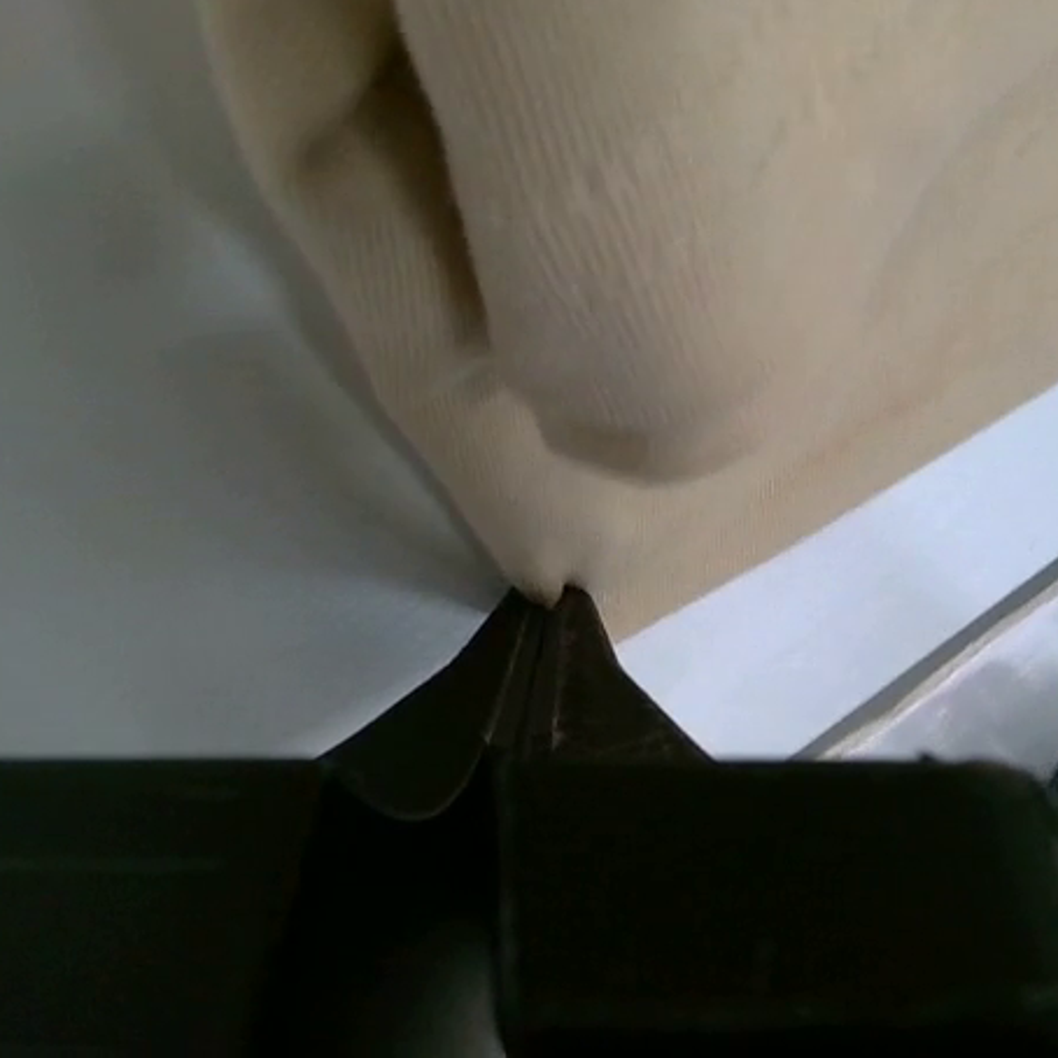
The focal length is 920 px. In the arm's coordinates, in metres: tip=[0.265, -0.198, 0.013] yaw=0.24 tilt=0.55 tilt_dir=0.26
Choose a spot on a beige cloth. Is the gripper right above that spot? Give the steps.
Beige cloth: at (688, 231)
Going straight down, the gripper lands at: (547, 609)
Error right in the image ≈ 0.011 m
Error up in the image ≈ 0.075 m
Image right, in the arm's axes = (cos(yaw), sin(yaw)) = (cos(0.24), sin(0.24)) = (0.971, 0.238)
Image up, in the arm's axes = (-sin(yaw), cos(yaw)) = (-0.238, 0.971)
Move = error right · image right + error up · image up = 0.011 · (0.971, 0.238) + 0.075 · (-0.238, 0.971) = (-0.007, 0.075) m
New position = tip + move = (0.265, -0.198) + (-0.007, 0.075) = (0.258, -0.123) m
Length of the move = √((-0.007)² + 0.075²) = 0.075 m
Lined up (within 0.02 m)? 0.075 ≥ 0.02, so no
